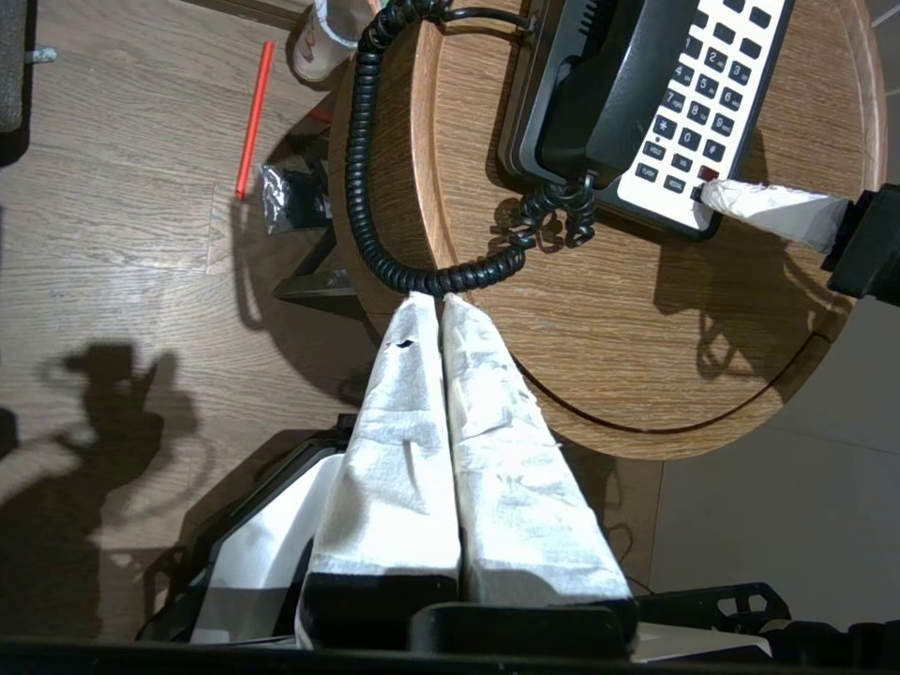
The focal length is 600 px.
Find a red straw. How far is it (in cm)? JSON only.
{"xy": [255, 117], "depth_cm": 88.5}
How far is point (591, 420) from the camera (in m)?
0.389
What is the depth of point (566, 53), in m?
0.312
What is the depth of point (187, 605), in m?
0.648
